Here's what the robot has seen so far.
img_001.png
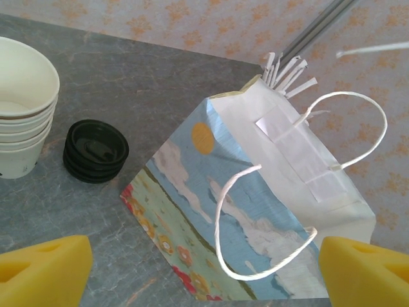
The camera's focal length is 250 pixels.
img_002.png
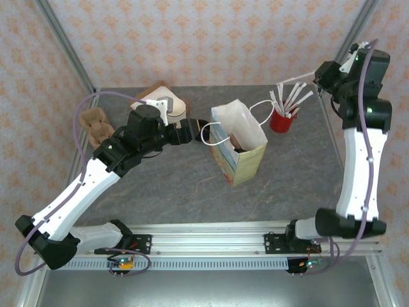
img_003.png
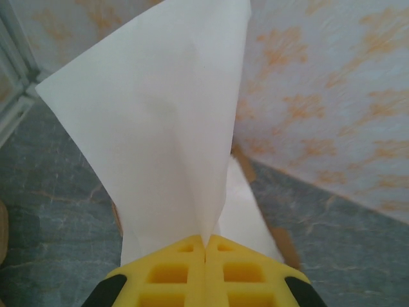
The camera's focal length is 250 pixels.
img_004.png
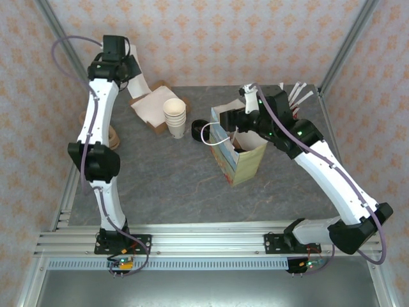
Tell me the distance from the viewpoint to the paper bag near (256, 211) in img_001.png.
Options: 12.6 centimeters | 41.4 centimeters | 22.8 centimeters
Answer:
22.8 centimeters
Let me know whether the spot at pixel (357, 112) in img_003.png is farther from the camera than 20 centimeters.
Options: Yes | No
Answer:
Yes
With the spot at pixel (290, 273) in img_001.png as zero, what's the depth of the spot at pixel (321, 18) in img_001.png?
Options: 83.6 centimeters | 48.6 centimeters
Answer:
48.6 centimeters
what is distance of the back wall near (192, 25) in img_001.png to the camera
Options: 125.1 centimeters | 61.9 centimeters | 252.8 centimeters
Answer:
61.9 centimeters
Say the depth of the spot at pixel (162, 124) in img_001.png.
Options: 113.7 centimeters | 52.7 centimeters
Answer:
52.7 centimeters
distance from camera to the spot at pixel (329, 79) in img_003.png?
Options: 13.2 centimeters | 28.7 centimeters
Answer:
28.7 centimeters
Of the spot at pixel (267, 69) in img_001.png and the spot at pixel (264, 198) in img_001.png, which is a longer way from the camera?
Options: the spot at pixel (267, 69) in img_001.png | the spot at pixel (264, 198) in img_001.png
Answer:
the spot at pixel (267, 69) in img_001.png
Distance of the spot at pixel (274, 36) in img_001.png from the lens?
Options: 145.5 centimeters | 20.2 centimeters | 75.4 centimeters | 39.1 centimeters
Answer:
75.4 centimeters
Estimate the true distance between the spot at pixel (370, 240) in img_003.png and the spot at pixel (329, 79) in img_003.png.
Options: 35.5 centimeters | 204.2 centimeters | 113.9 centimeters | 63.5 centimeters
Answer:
35.5 centimeters
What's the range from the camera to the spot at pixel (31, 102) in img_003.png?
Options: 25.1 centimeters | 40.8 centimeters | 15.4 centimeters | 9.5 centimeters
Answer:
40.8 centimeters
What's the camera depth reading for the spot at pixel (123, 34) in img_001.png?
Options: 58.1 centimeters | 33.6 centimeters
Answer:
58.1 centimeters
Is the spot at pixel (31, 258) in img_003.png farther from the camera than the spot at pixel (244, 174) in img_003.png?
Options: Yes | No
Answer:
No
